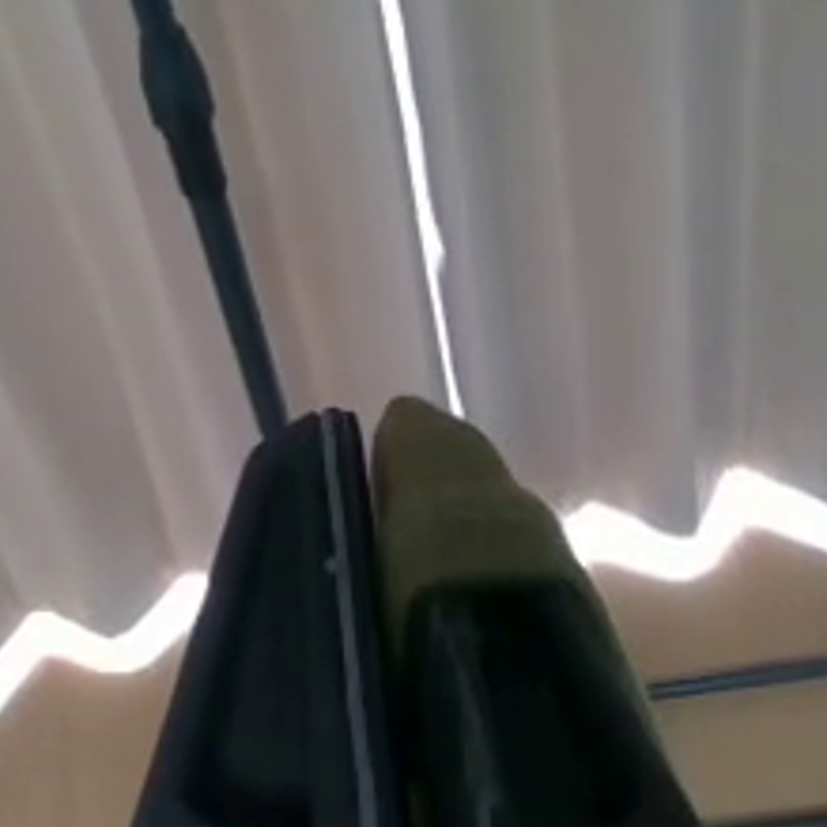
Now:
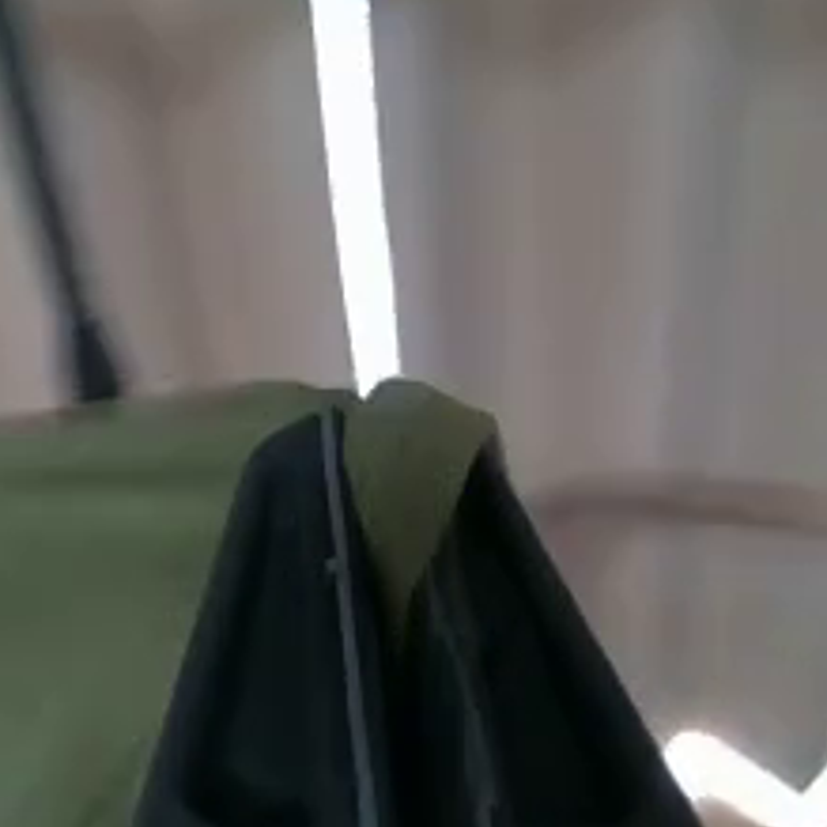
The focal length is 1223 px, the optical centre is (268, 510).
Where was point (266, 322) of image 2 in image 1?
[299, 90]
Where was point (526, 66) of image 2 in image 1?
out of view
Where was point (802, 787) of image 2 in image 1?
out of view
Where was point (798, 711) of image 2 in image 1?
out of view
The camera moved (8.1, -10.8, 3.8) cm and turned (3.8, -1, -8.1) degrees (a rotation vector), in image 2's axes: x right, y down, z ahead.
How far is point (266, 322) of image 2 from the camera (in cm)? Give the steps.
Same point in image 1: (299, 90)
Lens distortion: small
Without the rotation = (299, 90) rotated by (-3.8, 1, 8.1) degrees = (372, 188)
Parallax in y = 188 - 322 = -134 px
Pixels from centre = 188 - 510 = -322 px
Depth = (focal length * move down - pixels from centre * move ahead) / parallax = (1223 * (-10.8) - (-322) * 3.8) / (-134) = (-13208.4 - (-1223.6)) / (-134) = -11984.8 / (-134) = 89.4 cm
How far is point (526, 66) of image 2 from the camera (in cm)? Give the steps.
Same point in image 1: out of view, so can't triangulate
Depth by eye ~ 73.2 cm
